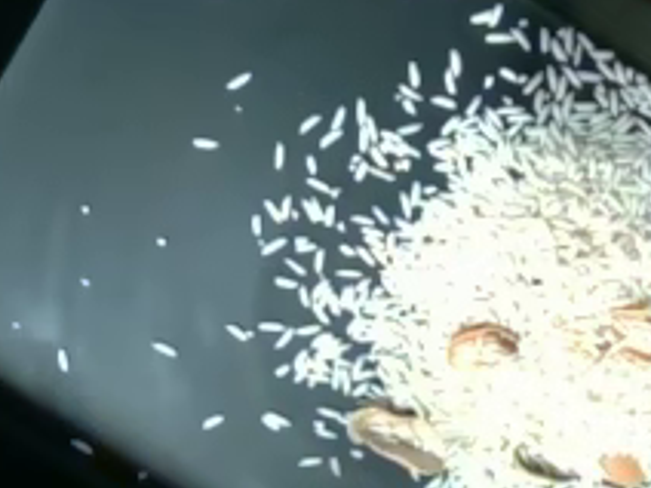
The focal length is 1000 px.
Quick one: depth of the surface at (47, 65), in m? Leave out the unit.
0.258

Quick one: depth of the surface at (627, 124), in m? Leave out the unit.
0.243

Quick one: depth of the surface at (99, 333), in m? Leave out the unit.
0.267

